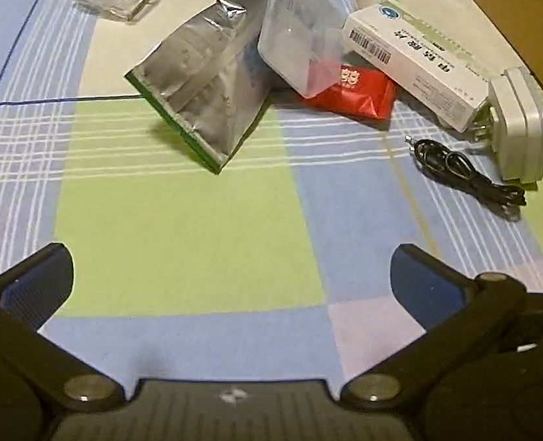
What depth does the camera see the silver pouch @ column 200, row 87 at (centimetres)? 28.8 centimetres
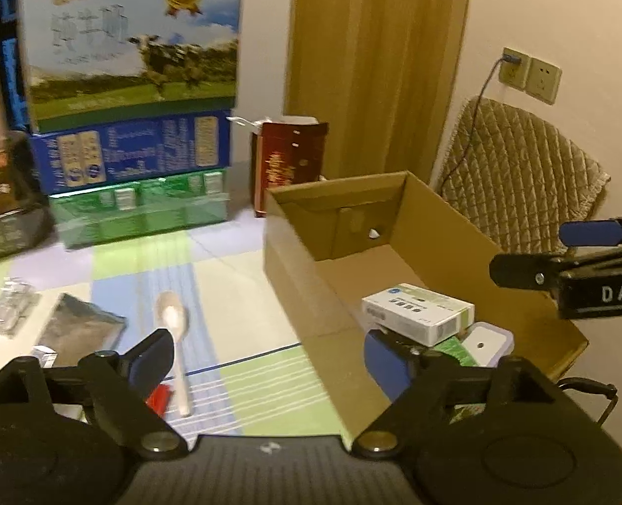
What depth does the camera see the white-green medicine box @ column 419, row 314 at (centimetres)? 37.8 centimetres
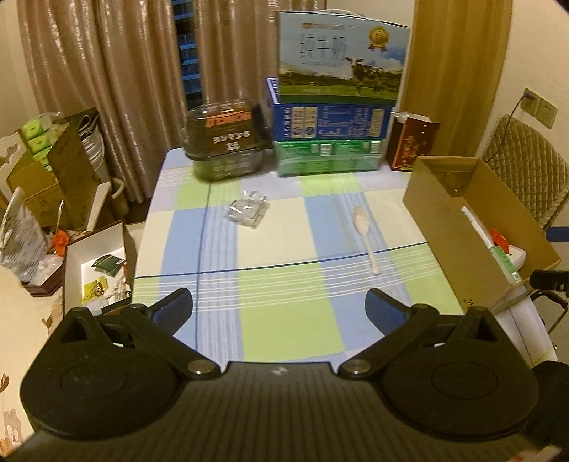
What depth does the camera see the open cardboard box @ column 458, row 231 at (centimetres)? 38.2 centimetres
